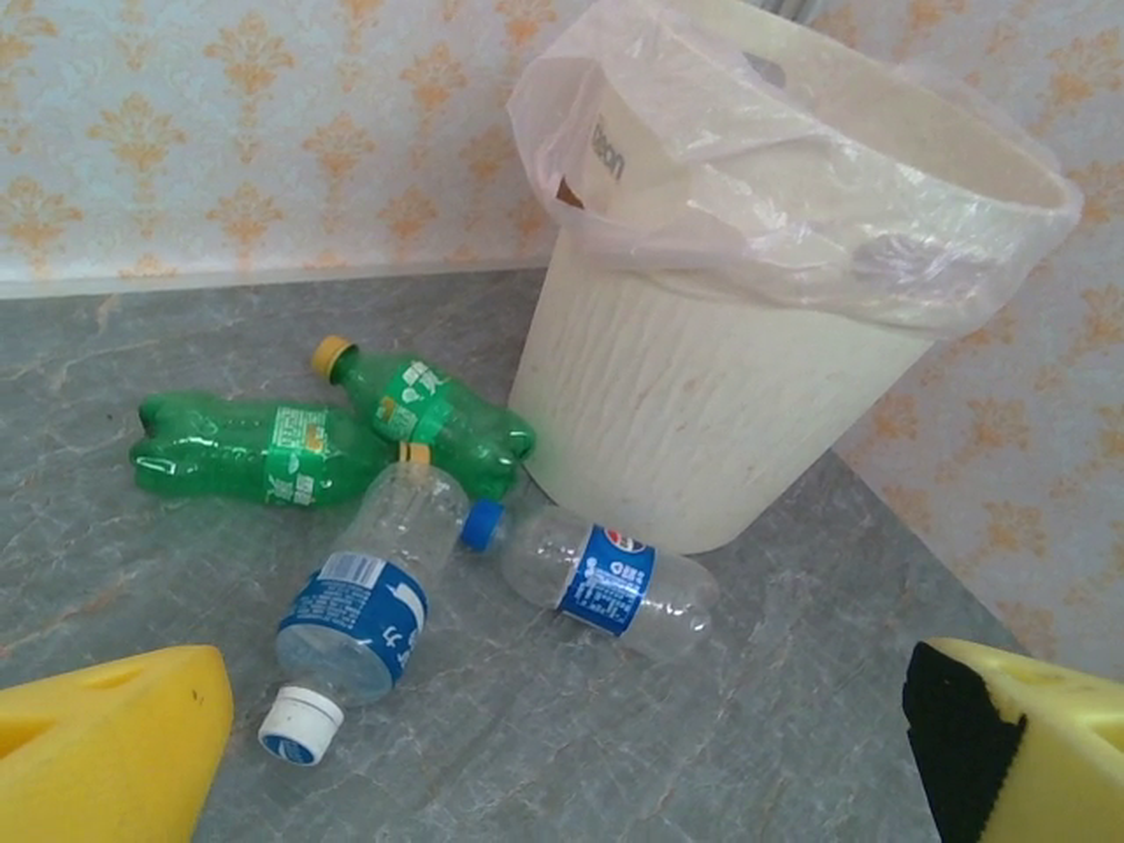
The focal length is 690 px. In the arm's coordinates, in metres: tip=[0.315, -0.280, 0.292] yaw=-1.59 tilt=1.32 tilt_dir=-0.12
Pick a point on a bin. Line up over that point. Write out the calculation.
Bin: pixel (703, 422)
Where the gripper would land: below the image
Error right in the image ≈ 0.137 m
Error up in the image ≈ 0.252 m
Image right, in the arm's axes = (cos(yaw), sin(yaw)) = (cos(-1.59), sin(-1.59)) = (-0.019, -1.000)
Image up, in the arm's axes = (-sin(yaw), cos(yaw)) = (1.000, -0.019)
Move = error right × image right + error up × image up = 0.137 × (-0.019, -1.000) + 0.252 × (1.000, -0.019) = (0.249, -0.142) m
New position = tip + move = (0.315, -0.280) + (0.249, -0.142) = (0.564, -0.422) m
Distance to move = √(0.249² + (-0.142)²) = 0.287 m
Lined up before the move (within 0.02 m)? 0.287 ≥ 0.02, so no
